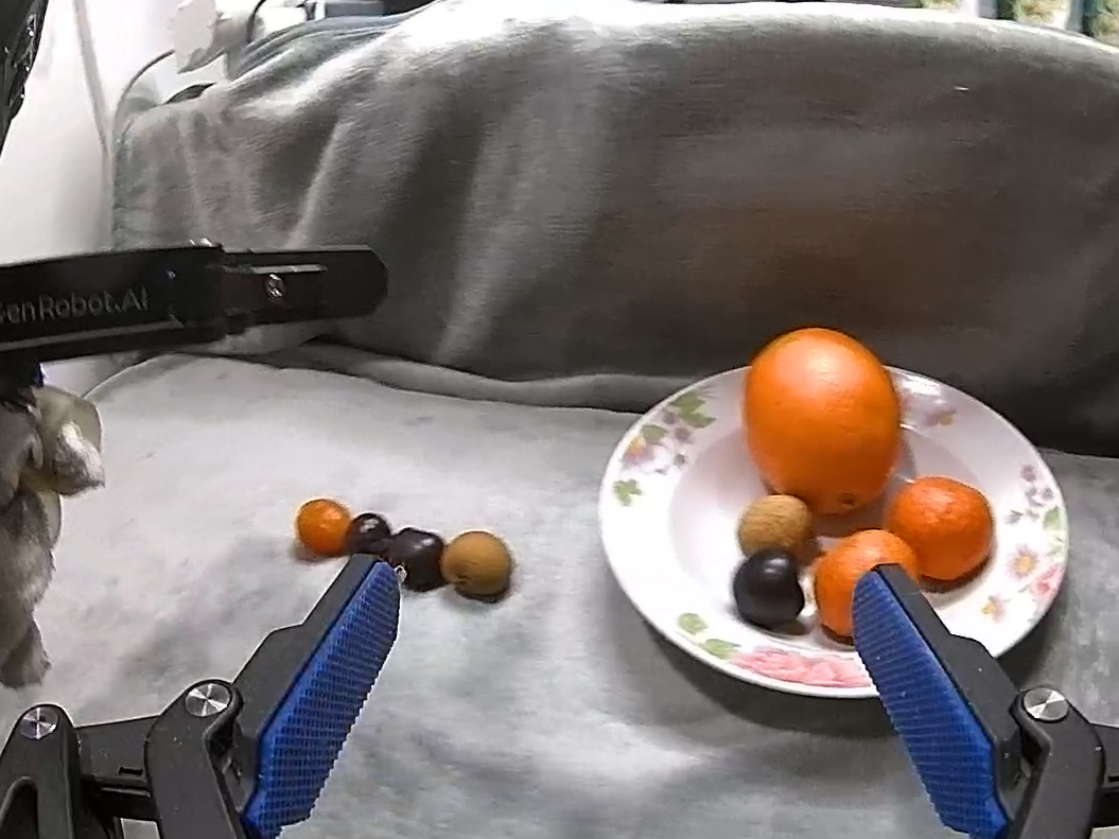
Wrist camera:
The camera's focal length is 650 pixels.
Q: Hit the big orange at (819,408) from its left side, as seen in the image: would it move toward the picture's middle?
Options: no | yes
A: no
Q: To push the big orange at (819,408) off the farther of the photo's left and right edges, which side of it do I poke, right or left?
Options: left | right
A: right
